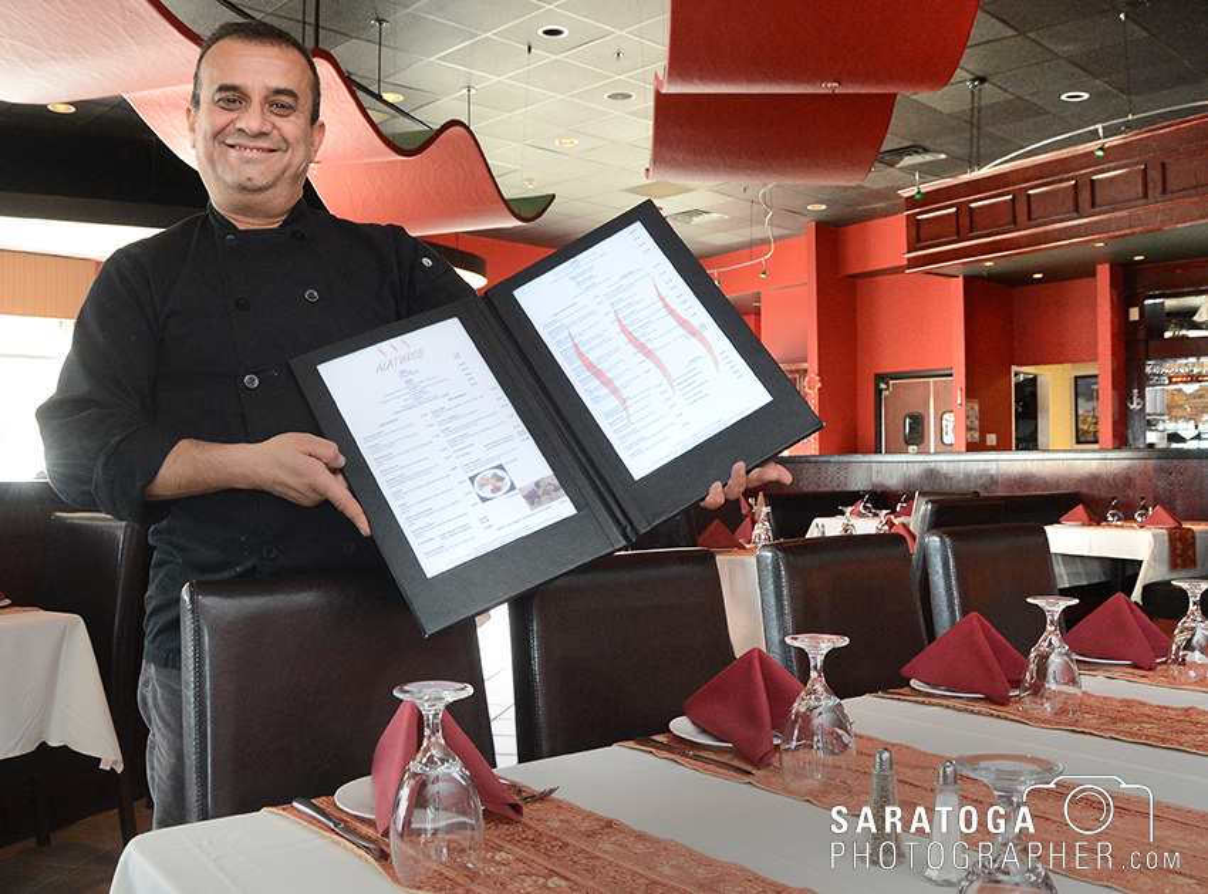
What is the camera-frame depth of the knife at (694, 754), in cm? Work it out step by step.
Edge pixels: (635, 738), (753, 772)
Physical size across the line of sight ≈ 15.7 cm
Size in the image = √((753 - 635)² + (772 - 738)²) = 123 px
Focal length ≈ 990 px
Distance = focal length · physical size / size in the image = 990 · 15.7 / 123 = 126.4 cm
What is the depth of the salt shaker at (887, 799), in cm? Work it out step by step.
Edge pixels: (886, 749), (885, 868)
Physical size across the line of sight ≈ 11.1 cm
Size in the image = √((886 - 885)² + (868 - 749)²) = 119 px
Distance = focal length · physical size / size in the image = 990 · 11.1 / 119 = 92.3 cm
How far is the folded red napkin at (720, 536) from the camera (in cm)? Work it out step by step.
Edge pixels: (698, 544), (743, 545)
Physical size across the line of sight ≈ 20.3 cm
Size in the image = √((743 - 698)² + (545 - 544)²) = 45 px
Distance = focal length · physical size / size in the image = 990 · 20.3 / 45 = 446.6 cm
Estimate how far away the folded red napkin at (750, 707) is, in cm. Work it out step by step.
Edge pixels: (687, 699), (773, 757)
Physical size across the line of sight ≈ 13.6 cm
Size in the image = √((773 - 687)² + (757 - 699)²) = 104 px
Distance = focal length · physical size / size in the image = 990 · 13.6 / 104 = 129.5 cm
